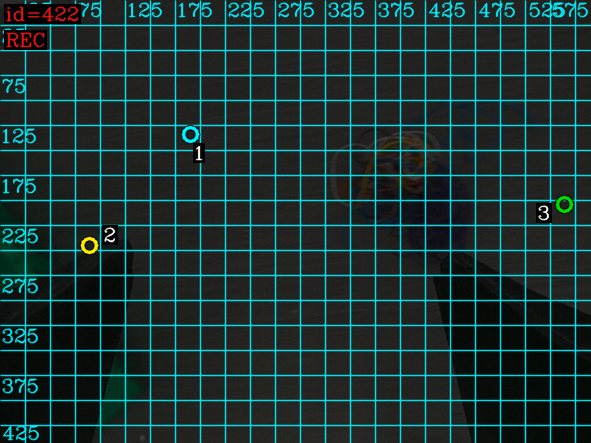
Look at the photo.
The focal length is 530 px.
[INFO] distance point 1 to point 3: 368 millimeters
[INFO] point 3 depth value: 479 millimeters
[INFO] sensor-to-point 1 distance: 548 millimeters
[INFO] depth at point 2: 526 millimeters
